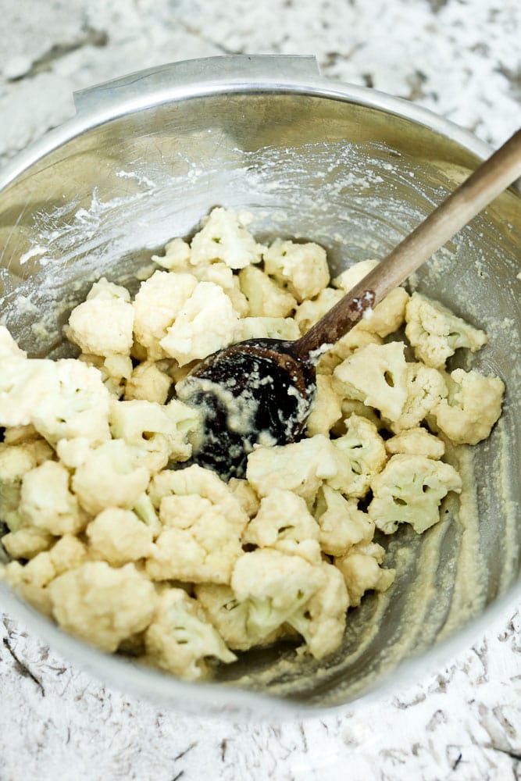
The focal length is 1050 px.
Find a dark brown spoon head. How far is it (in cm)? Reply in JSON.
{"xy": [248, 401], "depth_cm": 46.8}
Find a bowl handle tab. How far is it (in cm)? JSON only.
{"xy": [202, 76], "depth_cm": 45.7}
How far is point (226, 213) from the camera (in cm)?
49.7
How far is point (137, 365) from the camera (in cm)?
50.9
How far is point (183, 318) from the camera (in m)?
0.473
